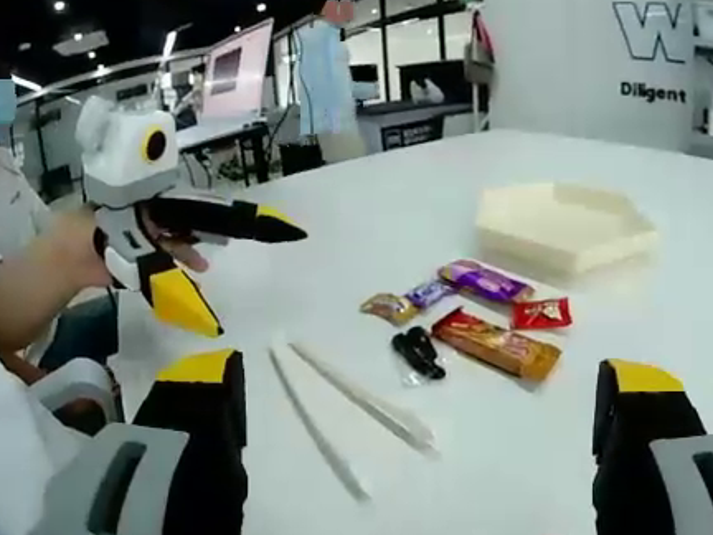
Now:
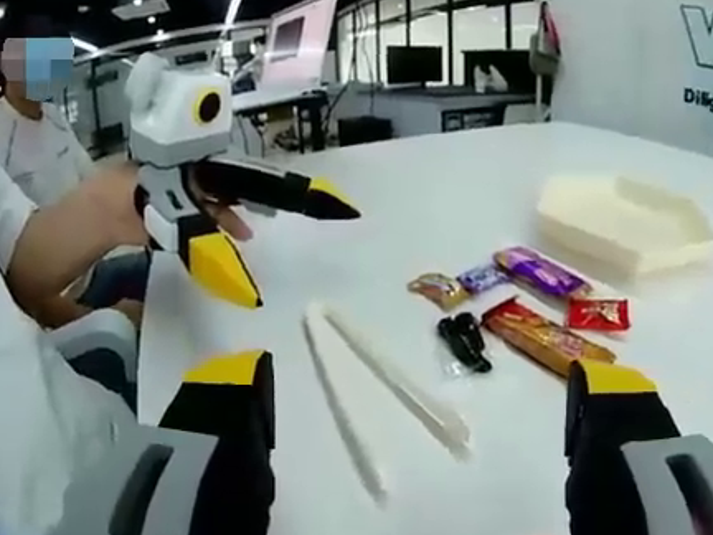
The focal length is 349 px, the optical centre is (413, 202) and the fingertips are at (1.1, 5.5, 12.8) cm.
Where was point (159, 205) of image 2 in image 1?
[118, 246]
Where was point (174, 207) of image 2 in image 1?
[132, 246]
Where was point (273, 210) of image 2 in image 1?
[225, 239]
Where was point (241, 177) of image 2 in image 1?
[192, 210]
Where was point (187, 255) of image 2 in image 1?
[149, 292]
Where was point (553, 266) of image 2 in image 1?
[495, 274]
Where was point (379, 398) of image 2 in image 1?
[347, 411]
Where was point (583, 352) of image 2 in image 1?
[527, 350]
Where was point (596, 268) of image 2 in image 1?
[537, 270]
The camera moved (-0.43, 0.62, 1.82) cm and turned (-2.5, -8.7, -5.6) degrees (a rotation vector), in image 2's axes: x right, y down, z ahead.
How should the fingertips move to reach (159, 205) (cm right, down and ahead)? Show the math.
Match in image 1: (118, 246)
Lens distortion: too large to triangulate
Depth ≈ 17.5 cm
Right of the camera ≈ -15.8 cm
Down from the camera ≈ 0.2 cm
From the fingertips = (right, down, depth) - fingertips = (-15.8, 0.2, 17.5) - (1.1, 5.5, 12.8) = (-16.9, -5.3, 4.7) cm
If I closed now, would that point be between the fingertips? no
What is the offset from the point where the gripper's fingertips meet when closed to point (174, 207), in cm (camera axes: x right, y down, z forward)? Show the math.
Match in image 1: (132, 246)
Lens distortion: too large to triangulate
Depth ≈ 17.8 cm
Right of the camera ≈ -14.7 cm
Down from the camera ≈ 0.3 cm
From the fingertips = (right, down, depth) - fingertips = (-14.7, 0.3, 17.8) - (1.1, 5.5, 12.8) = (-15.8, -5.2, 5.0) cm
If I closed now, would that point be between the fingertips? no
